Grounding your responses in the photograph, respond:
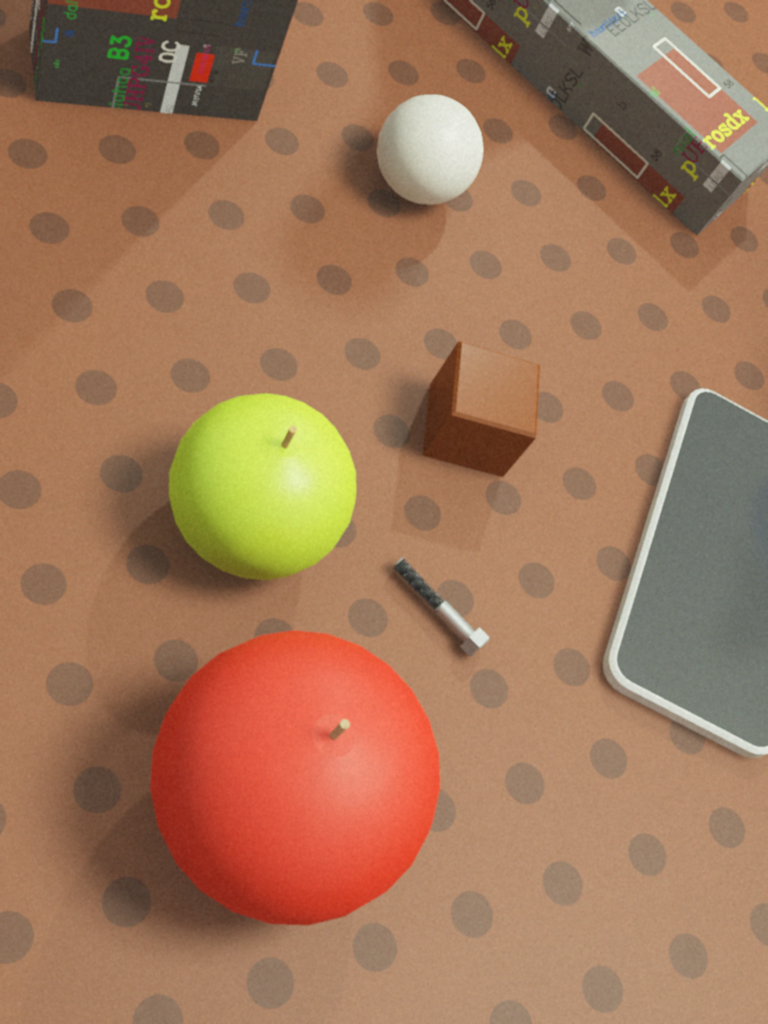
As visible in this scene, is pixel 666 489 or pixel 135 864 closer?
pixel 135 864

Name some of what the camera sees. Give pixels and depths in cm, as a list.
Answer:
- block (482, 410): 46.5 cm

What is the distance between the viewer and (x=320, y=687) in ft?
1.15

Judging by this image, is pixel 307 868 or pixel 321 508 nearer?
pixel 307 868

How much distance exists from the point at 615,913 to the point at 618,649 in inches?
3.59

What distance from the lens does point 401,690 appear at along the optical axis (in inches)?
14.48

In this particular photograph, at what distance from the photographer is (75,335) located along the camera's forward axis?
18.24 inches

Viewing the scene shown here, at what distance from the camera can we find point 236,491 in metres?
0.40

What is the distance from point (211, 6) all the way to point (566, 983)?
0.36 m

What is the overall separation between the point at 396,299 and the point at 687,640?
0.568ft

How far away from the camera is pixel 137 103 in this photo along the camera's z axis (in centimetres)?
51.4

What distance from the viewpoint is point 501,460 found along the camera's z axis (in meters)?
0.48

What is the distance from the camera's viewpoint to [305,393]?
0.48m

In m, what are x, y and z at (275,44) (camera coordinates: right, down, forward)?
(-0.041, -0.178, 0.498)

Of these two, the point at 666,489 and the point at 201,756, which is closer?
the point at 201,756

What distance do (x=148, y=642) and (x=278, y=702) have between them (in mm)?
89

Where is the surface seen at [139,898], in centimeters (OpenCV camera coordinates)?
(-7.2, 11.4, 38.5)

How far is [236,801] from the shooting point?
338mm
